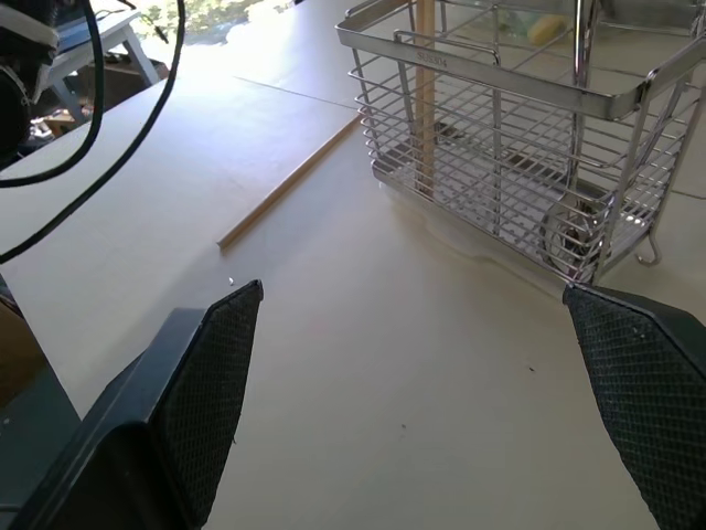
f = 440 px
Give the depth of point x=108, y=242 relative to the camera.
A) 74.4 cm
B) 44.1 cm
B)
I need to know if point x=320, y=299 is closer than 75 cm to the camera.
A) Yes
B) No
A)
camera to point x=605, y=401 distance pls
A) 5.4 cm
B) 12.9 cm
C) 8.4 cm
C)
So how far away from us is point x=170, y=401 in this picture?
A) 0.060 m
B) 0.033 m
A)
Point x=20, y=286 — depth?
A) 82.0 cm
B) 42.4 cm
B)
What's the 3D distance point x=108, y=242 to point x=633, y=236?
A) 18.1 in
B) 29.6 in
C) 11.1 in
A)
